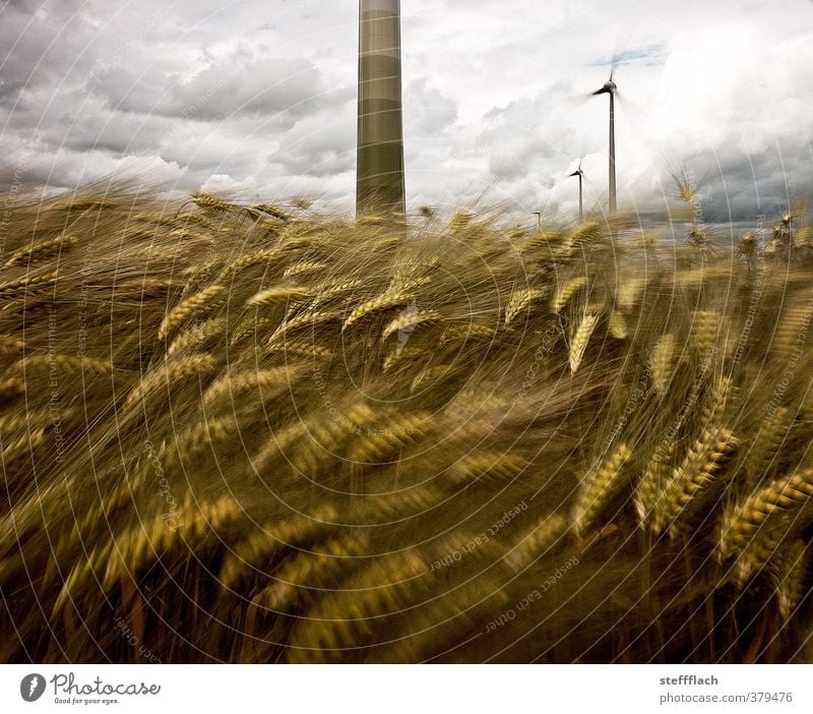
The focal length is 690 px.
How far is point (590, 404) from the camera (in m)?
0.444
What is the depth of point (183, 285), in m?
0.549
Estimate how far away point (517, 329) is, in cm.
49.9
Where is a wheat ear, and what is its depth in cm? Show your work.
Location: (692, 479)
Opposite edges: (655, 534), (727, 429)
Apparent span = sqrt((727 - 655)^2 + (534 - 429)^2) = 127 px
Actual span ≈ 7.0 cm
Depth = focal length * actual span / apparent span = 690 * 7.0 / 127 = 38.0 cm
